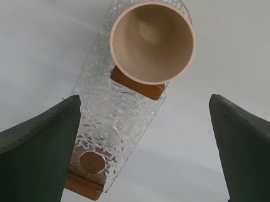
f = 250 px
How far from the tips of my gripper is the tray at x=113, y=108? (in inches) approximately 8.6 in
